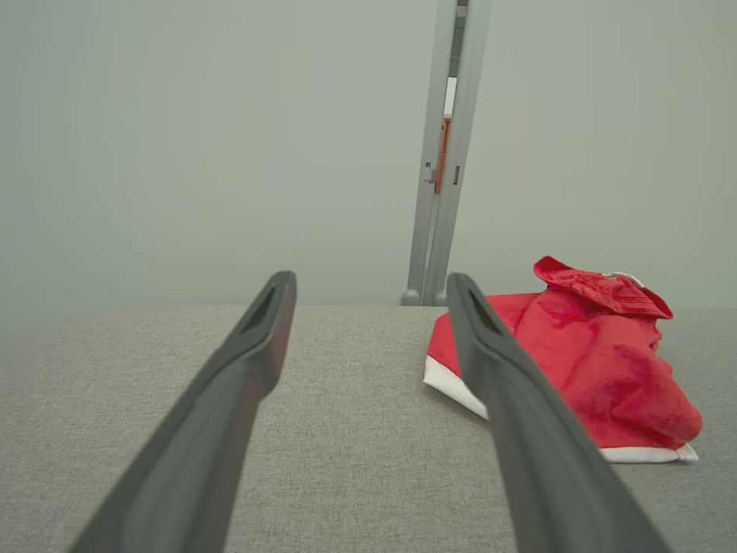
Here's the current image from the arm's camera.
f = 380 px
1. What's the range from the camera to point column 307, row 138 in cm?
64.7cm.
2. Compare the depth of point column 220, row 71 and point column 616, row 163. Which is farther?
Point column 616, row 163.
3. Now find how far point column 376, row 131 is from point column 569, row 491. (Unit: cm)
66.3cm.
